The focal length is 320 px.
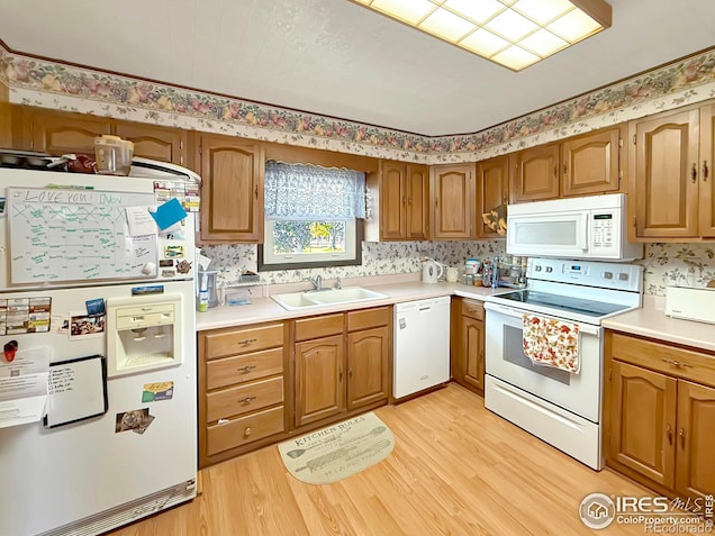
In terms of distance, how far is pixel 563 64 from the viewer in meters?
1.87

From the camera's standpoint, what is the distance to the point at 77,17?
1456 mm

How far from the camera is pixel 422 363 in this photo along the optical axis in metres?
2.74

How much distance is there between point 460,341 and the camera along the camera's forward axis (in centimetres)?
289

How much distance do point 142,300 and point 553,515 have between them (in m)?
2.28

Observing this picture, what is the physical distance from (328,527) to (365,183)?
258cm

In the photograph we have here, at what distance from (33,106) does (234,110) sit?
1089 mm

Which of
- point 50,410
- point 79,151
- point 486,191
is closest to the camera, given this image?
point 50,410

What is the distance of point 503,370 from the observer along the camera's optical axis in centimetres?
246

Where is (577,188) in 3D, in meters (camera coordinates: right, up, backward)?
(1.56, 0.57, -2.27)

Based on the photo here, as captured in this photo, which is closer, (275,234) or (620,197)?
(620,197)

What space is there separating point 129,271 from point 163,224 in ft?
0.87

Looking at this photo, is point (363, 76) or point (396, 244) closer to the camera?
point (363, 76)

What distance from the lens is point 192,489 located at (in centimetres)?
170

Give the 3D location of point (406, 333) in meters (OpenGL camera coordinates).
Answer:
(0.40, -0.54, -2.64)

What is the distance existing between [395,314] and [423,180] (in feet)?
4.57

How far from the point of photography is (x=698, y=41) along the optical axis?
1.63 metres

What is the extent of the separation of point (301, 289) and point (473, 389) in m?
1.75

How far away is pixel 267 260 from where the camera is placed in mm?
2705

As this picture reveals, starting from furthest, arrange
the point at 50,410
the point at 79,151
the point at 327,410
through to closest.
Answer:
the point at 327,410, the point at 79,151, the point at 50,410

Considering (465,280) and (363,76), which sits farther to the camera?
(465,280)

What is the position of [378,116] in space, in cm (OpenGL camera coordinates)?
(17, 126, -265)

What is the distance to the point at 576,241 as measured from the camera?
7.11ft
